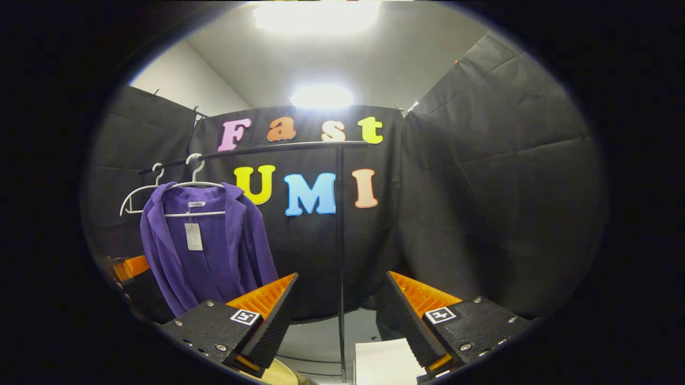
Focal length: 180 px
Is point (246, 91) nearer to the camera than point (296, 220), or the other way round? point (296, 220)
Tell me the distance from the viewpoint to the purple jacket at (208, 251). Use mm. Number only. It may not be in the frame, in which case answer 'not visible'. 372
Give a pixel on a black rail, and its distance along the optical axis in mm. It may not be in the frame, in which case answer 'not visible'. (269, 147), 368 mm
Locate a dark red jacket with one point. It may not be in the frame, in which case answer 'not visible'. not visible
